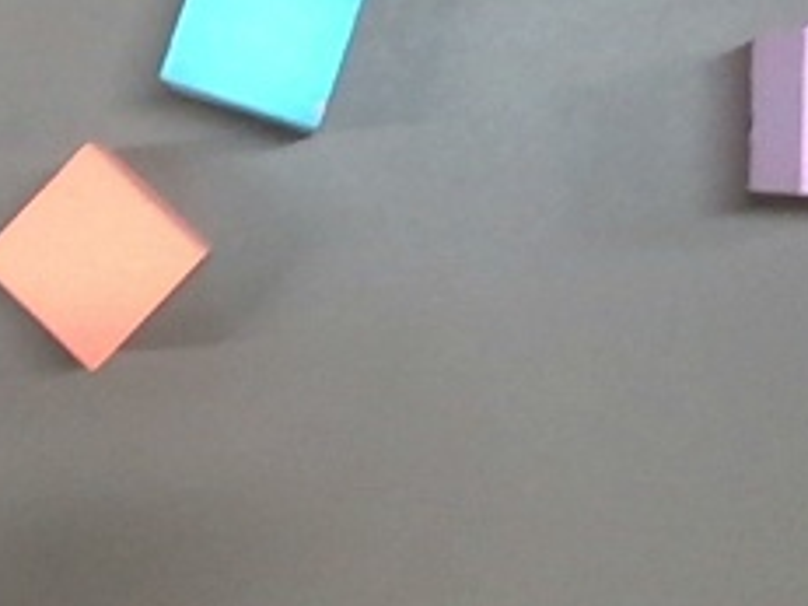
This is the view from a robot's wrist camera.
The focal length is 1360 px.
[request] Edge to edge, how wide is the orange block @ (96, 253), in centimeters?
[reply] 6.2 cm
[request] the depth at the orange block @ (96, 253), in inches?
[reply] 19.4 in
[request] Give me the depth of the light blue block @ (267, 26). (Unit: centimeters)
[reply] 49.6 cm
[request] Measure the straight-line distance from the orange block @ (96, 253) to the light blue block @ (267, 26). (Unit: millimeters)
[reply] 104 mm
